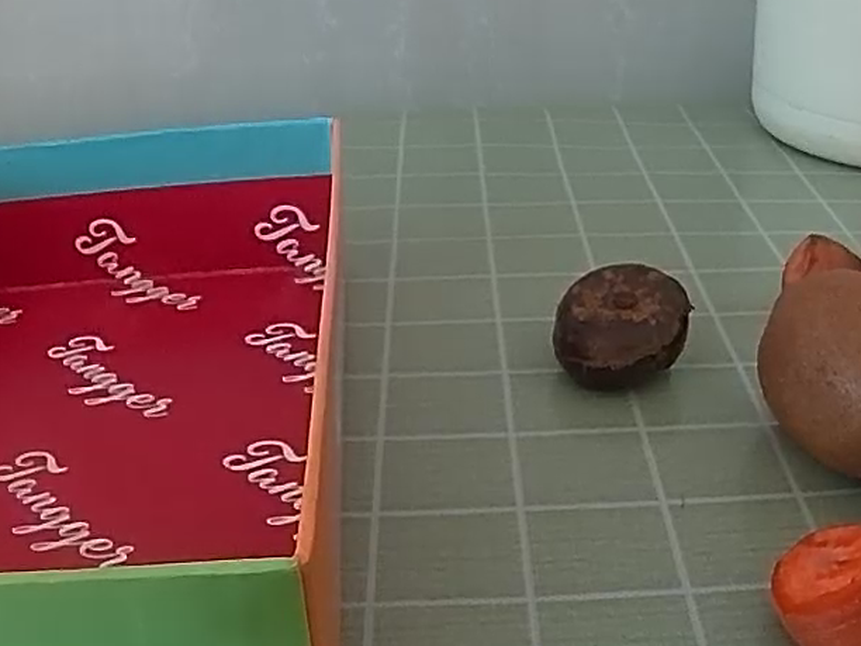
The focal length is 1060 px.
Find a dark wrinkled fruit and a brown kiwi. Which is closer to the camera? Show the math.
Dark wrinkled fruit: pixel (623, 323), depth ≈ 30.6 cm
Brown kiwi: pixel (858, 380), depth ≈ 25.3 cm
Comparison: 25.3 < 30.6
Closer: brown kiwi
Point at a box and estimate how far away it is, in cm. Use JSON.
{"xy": [30, 424], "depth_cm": 30.1}
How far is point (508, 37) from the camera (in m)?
0.561
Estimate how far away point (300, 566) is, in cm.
16.3
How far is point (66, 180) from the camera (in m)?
0.360
